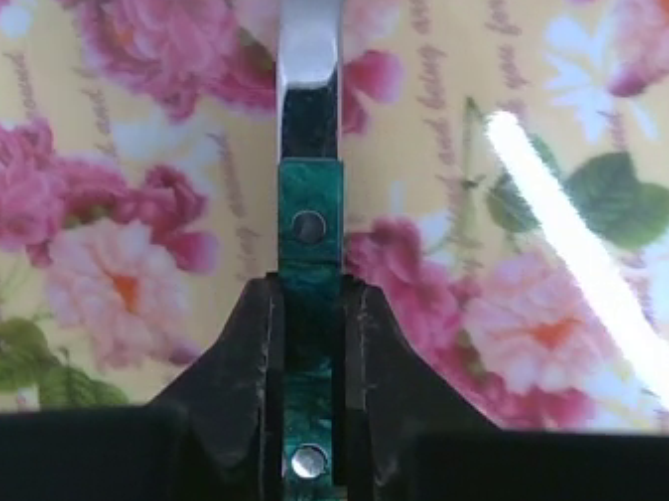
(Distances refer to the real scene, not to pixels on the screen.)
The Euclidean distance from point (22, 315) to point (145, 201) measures 3.8 cm.
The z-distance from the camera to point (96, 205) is 16.3 cm.
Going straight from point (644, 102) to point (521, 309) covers 4.8 cm.
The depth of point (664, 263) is 15.6 cm.
